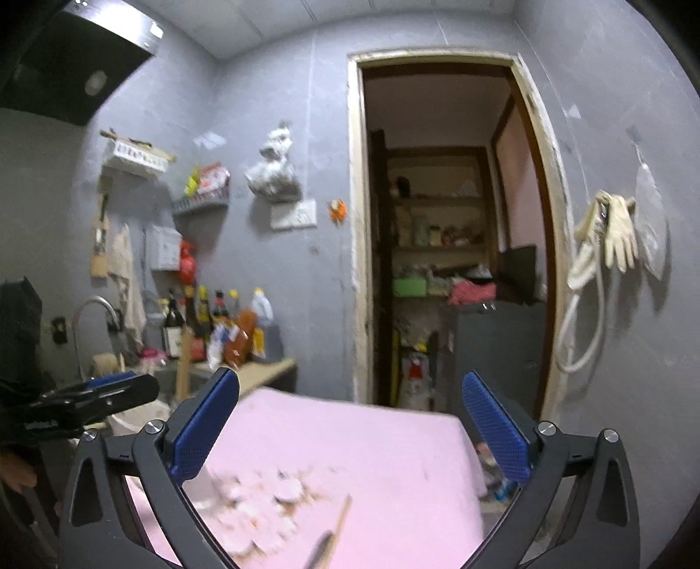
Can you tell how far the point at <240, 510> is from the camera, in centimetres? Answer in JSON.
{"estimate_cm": 23.2}
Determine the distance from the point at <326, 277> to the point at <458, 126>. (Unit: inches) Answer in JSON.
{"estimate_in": 72.5}
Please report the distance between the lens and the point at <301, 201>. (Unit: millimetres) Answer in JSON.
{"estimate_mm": 880}
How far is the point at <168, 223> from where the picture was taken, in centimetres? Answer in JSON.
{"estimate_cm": 91.6}
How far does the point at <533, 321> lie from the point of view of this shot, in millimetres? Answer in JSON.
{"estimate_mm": 1029}
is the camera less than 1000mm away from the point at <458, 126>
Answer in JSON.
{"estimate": false}
